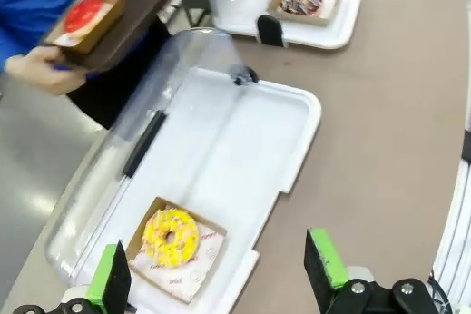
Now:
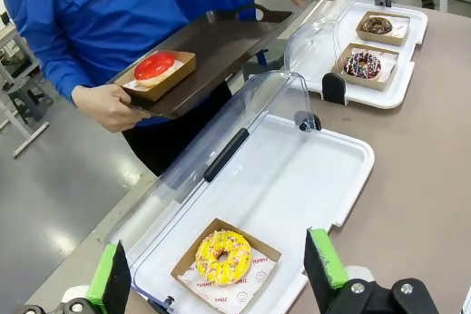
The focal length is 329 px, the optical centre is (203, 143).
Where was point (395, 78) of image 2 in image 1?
[340, 12]
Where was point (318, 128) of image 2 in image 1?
[255, 80]
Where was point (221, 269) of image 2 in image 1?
[169, 253]
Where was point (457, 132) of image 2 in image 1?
[415, 71]
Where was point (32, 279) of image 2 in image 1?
[16, 257]
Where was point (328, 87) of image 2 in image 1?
[264, 31]
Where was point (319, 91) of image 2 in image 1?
[255, 34]
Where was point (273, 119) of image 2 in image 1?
[205, 73]
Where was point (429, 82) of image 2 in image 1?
[380, 12]
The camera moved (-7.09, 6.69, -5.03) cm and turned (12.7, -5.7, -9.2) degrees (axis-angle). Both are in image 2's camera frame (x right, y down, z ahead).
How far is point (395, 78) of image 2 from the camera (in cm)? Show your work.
In image 1: (340, 12)
Lens distortion: too large to triangulate
Estimated depth ~ 67.0 cm
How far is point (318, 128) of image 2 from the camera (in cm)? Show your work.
In image 1: (255, 80)
Lens distortion: too large to triangulate
Estimated depth ~ 62.5 cm
